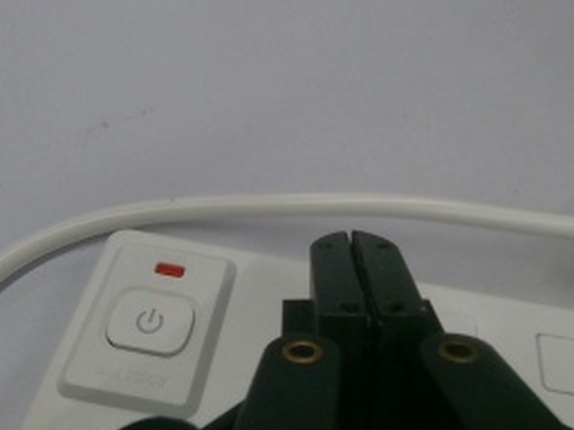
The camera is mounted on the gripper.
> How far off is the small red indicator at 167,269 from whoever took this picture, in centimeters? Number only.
11.4
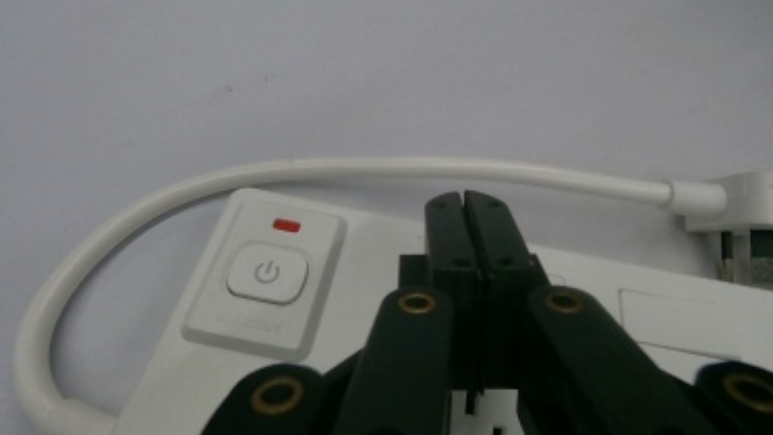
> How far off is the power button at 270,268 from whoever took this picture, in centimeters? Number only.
10.8
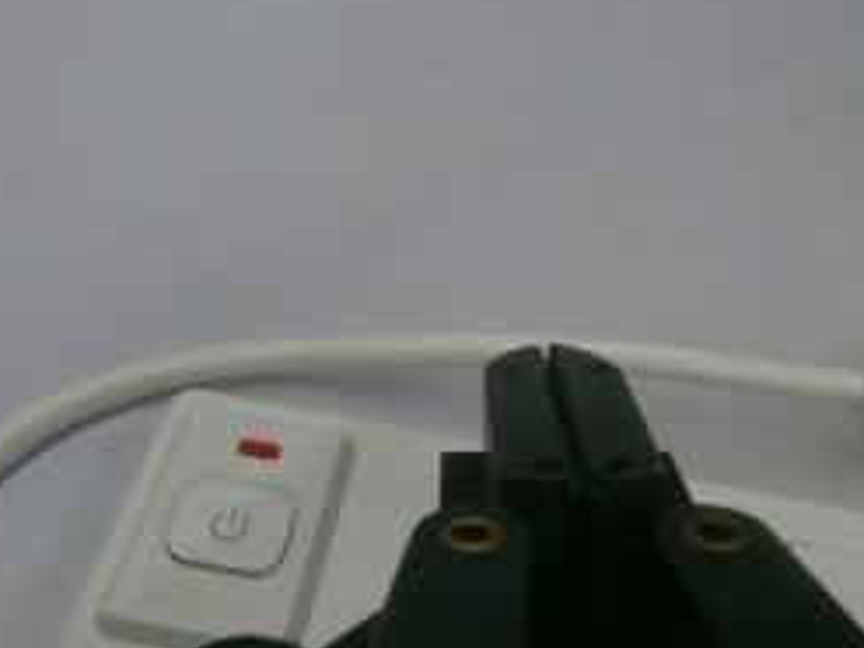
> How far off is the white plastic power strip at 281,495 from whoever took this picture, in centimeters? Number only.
11.9
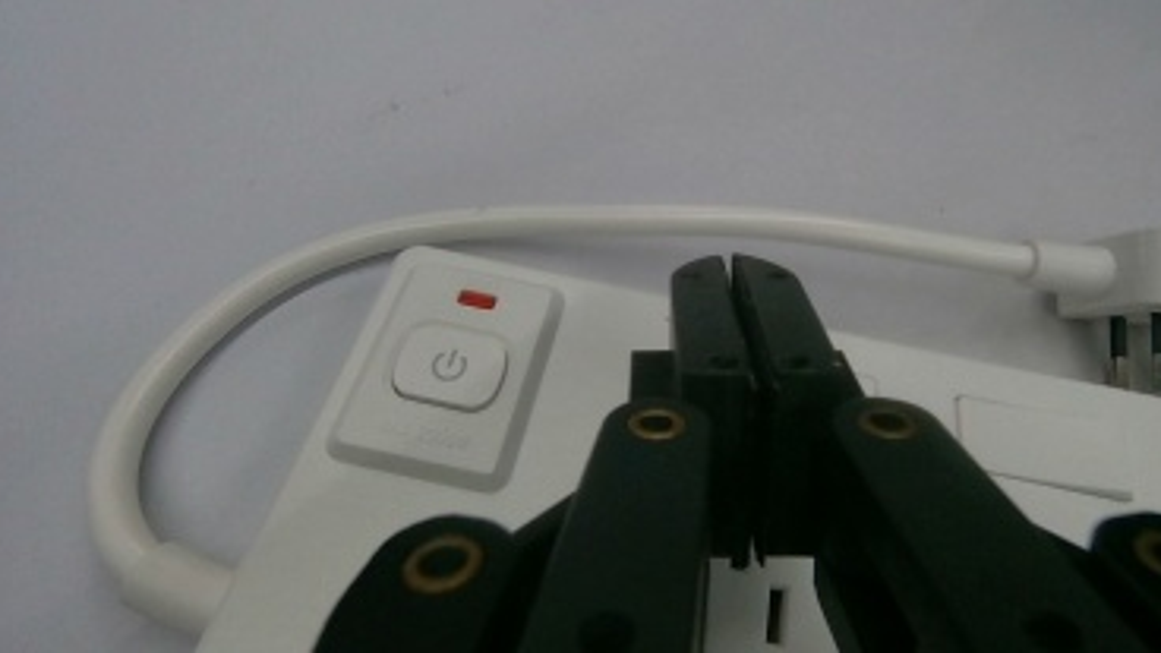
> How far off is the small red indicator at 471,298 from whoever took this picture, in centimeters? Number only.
12.2
